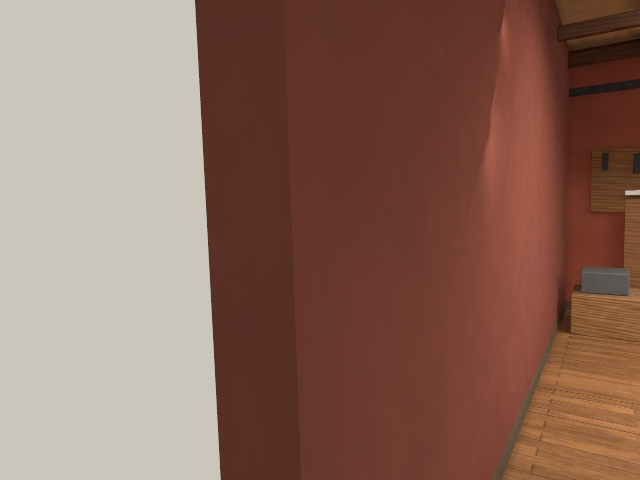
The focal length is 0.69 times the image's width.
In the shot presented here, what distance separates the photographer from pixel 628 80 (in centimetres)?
674.4

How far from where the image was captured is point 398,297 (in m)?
1.503

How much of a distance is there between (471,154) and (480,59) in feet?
1.783

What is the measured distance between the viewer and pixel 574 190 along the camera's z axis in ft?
23.824

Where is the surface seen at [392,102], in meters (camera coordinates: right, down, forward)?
(0.233, -0.442, 1.427)

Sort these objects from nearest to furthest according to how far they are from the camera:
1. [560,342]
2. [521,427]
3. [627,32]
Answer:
[521,427] → [560,342] → [627,32]

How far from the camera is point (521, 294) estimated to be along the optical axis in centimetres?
365.6

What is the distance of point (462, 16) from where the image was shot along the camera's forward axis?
2062 mm

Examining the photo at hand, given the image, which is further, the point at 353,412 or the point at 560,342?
the point at 560,342

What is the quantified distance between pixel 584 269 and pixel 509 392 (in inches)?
148.02

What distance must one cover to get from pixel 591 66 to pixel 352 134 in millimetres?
7530

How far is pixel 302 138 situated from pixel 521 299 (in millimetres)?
3227

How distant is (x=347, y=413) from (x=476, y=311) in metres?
1.417

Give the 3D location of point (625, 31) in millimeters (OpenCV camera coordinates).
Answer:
(4344, -2965, 6317)

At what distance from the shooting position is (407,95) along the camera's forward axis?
153.0cm

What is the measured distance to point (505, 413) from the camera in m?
3.181

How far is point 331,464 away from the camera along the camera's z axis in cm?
115.7

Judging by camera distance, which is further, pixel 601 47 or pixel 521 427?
pixel 601 47

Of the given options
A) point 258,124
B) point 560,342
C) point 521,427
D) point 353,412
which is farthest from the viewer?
point 560,342

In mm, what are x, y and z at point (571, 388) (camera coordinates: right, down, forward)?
(2480, 1464, 4380)

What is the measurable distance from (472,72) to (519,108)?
1.386 metres

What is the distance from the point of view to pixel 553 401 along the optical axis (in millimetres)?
4119

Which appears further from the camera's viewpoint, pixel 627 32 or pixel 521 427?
pixel 627 32
